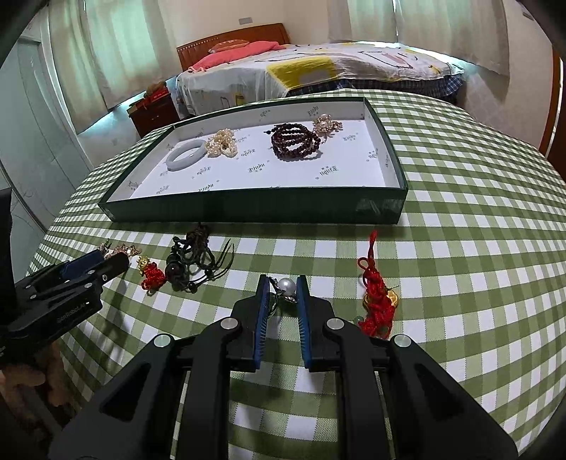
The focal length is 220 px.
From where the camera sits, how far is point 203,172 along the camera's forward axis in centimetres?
25.0

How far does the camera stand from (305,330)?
0.075 meters

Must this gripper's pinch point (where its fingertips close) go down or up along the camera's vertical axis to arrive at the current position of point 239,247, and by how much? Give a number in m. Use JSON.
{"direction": "up", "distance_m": 0.022}

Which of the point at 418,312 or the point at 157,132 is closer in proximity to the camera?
the point at 418,312

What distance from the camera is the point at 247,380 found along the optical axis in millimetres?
99

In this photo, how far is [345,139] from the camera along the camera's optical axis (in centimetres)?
24.3

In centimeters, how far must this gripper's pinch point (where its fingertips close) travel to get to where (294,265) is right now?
2.1

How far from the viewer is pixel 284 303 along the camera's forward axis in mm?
129

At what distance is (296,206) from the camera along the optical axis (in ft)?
0.505

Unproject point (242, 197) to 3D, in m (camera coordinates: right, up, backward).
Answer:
(-0.029, 0.022, -0.155)

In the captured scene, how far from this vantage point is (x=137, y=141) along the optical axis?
1.964m

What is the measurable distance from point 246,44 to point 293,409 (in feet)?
8.233

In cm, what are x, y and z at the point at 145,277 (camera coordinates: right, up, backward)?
(-12.0, -4.4, -16.0)

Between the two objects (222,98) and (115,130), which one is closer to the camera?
(222,98)

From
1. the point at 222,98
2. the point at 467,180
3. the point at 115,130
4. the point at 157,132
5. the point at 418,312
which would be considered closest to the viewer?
the point at 418,312

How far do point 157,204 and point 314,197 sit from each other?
0.143 m

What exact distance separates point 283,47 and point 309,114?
2200 millimetres

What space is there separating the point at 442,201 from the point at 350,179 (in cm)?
9.1

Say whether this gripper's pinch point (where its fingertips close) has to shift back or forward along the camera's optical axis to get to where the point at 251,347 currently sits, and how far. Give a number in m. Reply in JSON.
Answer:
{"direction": "back", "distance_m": 0.062}

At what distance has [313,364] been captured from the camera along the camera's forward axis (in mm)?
62

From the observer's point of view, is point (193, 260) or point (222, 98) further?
point (222, 98)

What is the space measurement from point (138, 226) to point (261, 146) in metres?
0.180

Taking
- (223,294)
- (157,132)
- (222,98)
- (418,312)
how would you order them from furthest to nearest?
(222,98)
(157,132)
(223,294)
(418,312)

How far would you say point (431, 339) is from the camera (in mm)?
93

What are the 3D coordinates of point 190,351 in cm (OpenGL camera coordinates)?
(-3.4, -4.5, -6.5)

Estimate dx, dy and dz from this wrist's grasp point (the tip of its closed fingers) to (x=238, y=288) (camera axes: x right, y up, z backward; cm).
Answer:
(-3.1, -0.4, -1.2)

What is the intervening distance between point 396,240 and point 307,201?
7.1 centimetres
